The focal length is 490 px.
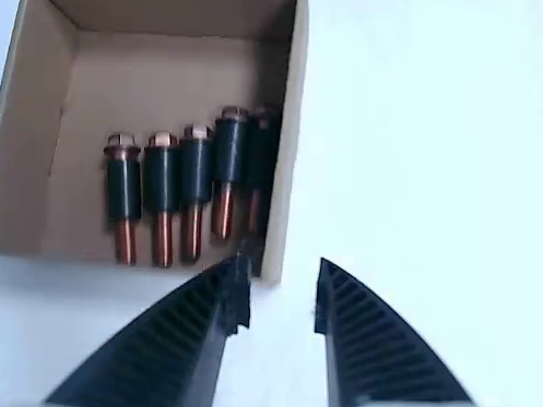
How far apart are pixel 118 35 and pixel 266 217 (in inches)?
6.26

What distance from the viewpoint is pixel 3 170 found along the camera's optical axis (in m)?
0.266

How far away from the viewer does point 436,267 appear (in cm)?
25.7

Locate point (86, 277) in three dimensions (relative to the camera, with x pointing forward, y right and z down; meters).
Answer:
(0.277, -0.103, 0.041)

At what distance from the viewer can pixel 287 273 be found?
265 millimetres

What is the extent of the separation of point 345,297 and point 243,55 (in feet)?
0.730

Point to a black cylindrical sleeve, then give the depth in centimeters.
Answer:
[157,176], 27.5 centimeters

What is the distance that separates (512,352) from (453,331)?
30mm

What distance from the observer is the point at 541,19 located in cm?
27.6

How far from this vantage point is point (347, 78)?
11.24 inches

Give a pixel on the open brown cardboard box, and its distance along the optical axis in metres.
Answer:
[288, 138], 0.249 metres

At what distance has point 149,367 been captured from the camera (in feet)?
0.303

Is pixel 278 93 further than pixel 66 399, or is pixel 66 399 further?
pixel 278 93

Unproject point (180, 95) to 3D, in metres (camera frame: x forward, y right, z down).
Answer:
(0.307, -0.056, -0.067)

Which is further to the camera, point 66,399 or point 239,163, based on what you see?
point 239,163

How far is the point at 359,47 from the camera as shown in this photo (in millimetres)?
289

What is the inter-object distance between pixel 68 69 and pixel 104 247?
4.63 inches

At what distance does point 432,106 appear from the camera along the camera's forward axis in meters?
0.275
